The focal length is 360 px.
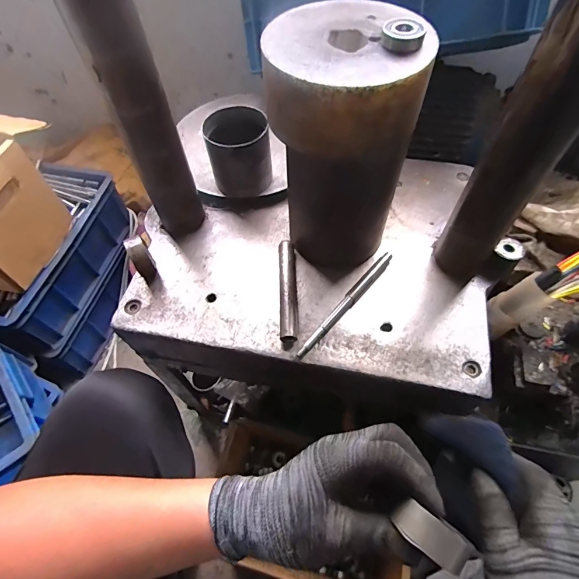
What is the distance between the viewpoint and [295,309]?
1.440 ft

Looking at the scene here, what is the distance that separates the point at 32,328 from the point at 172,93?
2.295ft

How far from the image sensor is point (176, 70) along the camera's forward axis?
0.96 metres

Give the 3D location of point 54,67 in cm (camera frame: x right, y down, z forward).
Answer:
(-67.8, -63.9, 104.5)

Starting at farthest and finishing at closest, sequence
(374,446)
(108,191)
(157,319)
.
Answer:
1. (108,191)
2. (157,319)
3. (374,446)

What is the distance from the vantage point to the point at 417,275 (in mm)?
484

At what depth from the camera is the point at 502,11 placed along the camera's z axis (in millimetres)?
474

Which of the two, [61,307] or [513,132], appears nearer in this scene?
[513,132]

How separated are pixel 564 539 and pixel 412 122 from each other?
356 millimetres

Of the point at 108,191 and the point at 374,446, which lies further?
the point at 108,191

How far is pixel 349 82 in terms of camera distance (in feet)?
0.89

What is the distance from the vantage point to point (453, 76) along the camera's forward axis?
2.317 feet

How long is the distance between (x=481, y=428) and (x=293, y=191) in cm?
31.5

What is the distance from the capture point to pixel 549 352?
1.654 feet

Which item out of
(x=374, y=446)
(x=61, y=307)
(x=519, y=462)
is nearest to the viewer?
(x=374, y=446)

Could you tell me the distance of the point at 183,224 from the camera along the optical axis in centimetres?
50.8

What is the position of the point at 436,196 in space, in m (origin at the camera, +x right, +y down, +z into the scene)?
(0.223, -0.140, 0.549)

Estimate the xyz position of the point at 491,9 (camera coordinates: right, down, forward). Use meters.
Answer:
(0.266, -0.369, 0.477)

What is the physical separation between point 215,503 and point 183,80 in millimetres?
1048

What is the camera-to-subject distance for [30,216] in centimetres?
62.8

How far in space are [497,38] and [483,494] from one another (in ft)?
1.84

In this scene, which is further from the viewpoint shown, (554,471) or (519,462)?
(554,471)

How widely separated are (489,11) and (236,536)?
66.4 centimetres
